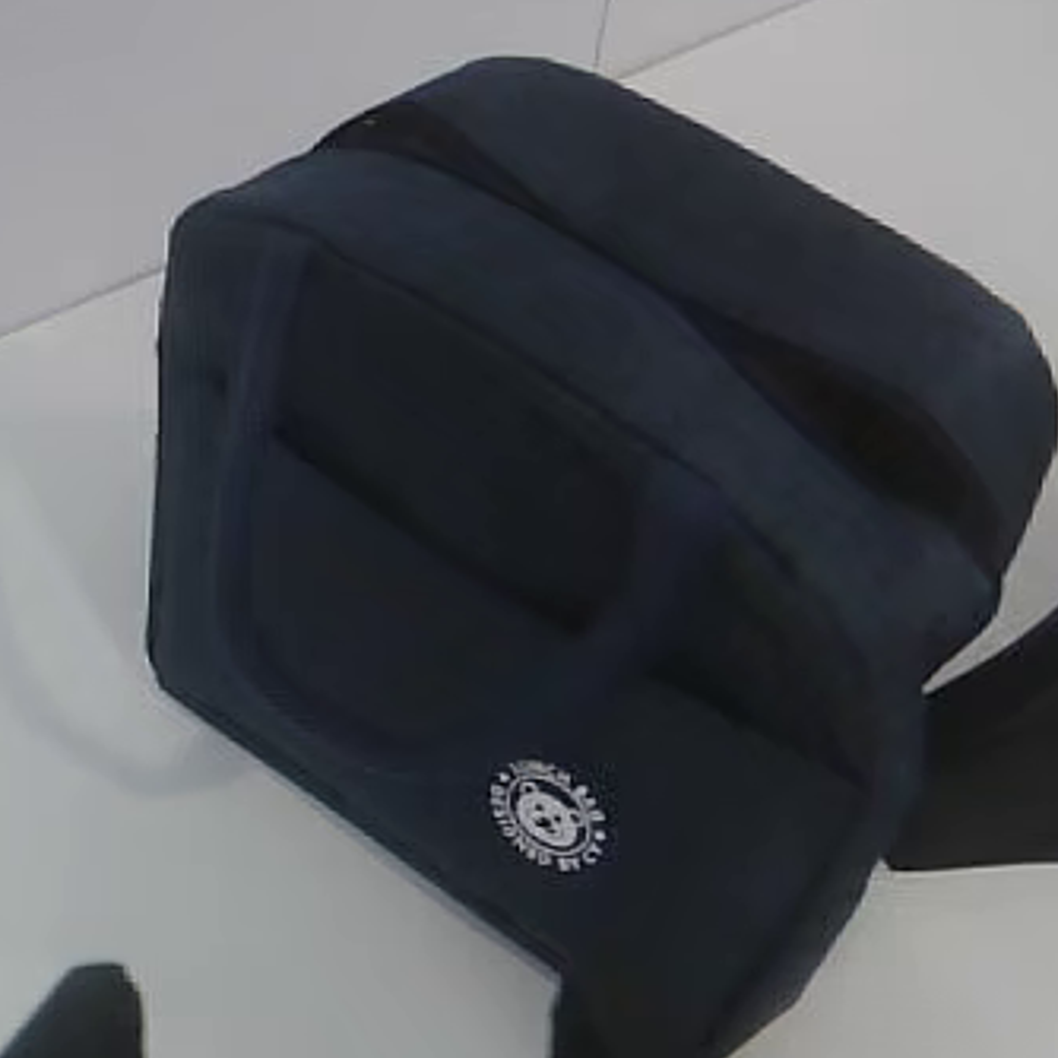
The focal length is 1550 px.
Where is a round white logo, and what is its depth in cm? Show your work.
Pixel: (549, 815)
Endpoints: (507, 766), (591, 865)
Size in the image = √((591 − 507)² + (865 − 766)²) = 130 px
Actual size ≈ 3.5 cm
Distance = focal length × actual size / size in the image = 1550 × 3.5 / 130 = 41.7 cm
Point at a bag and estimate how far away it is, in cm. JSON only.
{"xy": [600, 473], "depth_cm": 33.4}
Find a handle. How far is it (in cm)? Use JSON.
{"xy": [641, 619], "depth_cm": 34.8}
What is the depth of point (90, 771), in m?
0.500
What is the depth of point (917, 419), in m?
0.343
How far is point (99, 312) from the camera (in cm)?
64.4
